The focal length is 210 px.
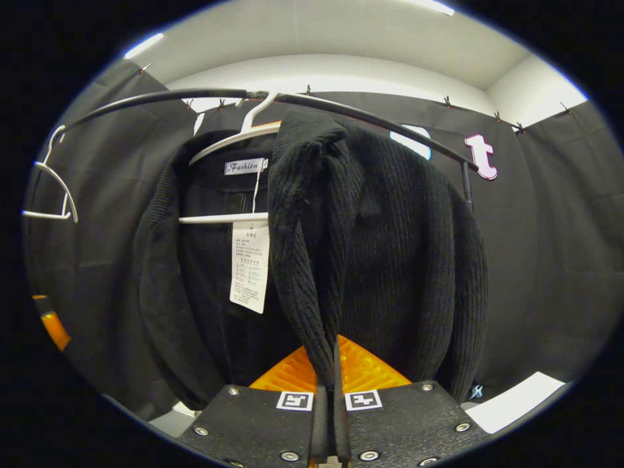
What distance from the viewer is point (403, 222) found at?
0.122 m

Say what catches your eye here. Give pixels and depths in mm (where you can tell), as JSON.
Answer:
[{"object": "paper tag", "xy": [249, 270], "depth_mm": 197}, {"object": "empty hanger", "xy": [54, 195]}, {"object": "white sheet", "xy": [515, 402]}]

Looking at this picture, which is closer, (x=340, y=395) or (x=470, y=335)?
(x=340, y=395)

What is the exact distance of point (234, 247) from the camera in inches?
8.08

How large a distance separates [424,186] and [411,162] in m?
0.022

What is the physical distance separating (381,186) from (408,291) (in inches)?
3.12

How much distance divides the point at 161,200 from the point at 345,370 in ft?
0.797

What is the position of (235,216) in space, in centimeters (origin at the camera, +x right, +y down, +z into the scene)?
(-7.8, -2.1, 20.1)

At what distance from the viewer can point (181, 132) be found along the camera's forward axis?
918 mm

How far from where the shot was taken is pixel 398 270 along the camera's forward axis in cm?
12.1

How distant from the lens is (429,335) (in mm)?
97

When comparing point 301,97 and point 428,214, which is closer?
point 428,214

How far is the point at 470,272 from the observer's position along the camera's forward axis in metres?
0.102

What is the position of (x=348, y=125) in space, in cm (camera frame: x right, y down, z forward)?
(2.7, -9.7, 14.1)

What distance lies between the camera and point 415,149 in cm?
76.2

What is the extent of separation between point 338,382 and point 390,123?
0.346m

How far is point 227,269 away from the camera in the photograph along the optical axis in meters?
0.212

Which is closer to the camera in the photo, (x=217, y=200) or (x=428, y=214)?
(x=428, y=214)
